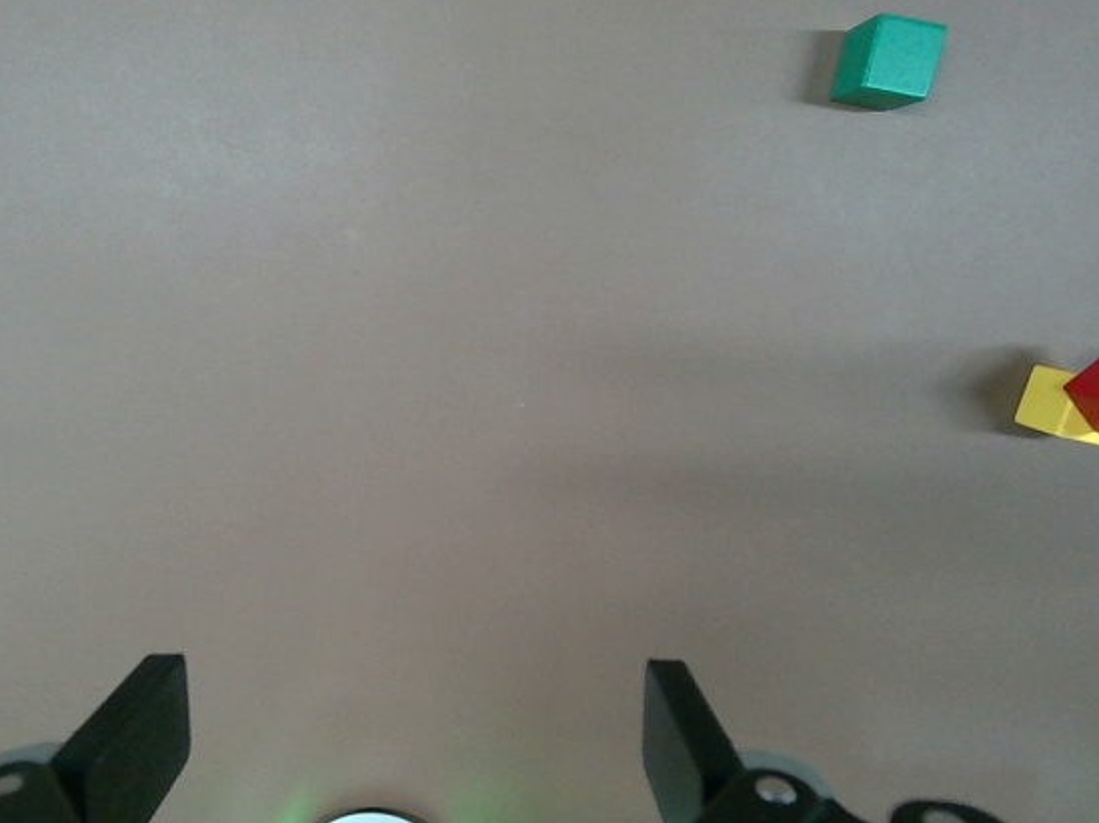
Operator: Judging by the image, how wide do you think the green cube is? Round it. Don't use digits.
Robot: Six centimetres.
